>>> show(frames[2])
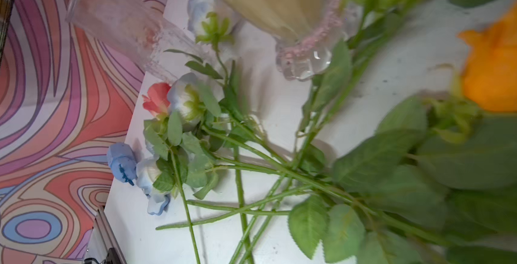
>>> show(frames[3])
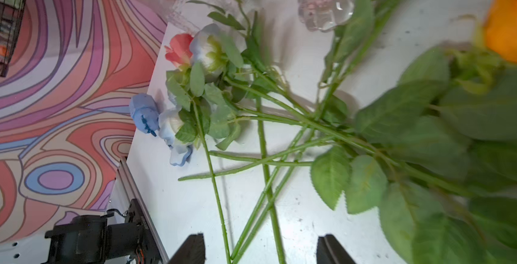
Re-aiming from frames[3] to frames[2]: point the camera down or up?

up

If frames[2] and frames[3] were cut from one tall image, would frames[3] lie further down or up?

down

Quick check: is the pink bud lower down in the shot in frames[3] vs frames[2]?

no

